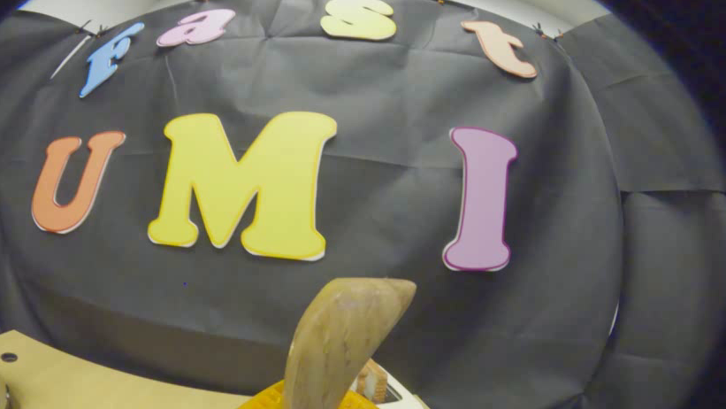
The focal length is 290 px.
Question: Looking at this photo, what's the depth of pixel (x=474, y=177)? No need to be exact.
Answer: The depth of pixel (x=474, y=177) is 509mm.

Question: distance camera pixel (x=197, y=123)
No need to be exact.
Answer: Pixel (x=197, y=123) lies at roughly 509mm from the camera.

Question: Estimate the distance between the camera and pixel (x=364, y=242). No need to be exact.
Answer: Relative to the camera, pixel (x=364, y=242) sits at a depth of 478mm.

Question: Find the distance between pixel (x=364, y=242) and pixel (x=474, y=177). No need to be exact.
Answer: The straight-line distance between pixel (x=364, y=242) and pixel (x=474, y=177) is 243mm.

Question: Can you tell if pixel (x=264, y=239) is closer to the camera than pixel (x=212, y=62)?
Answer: yes

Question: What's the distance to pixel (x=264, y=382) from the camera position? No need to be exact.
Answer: From the viewpoint of this photo, pixel (x=264, y=382) is 430mm away.

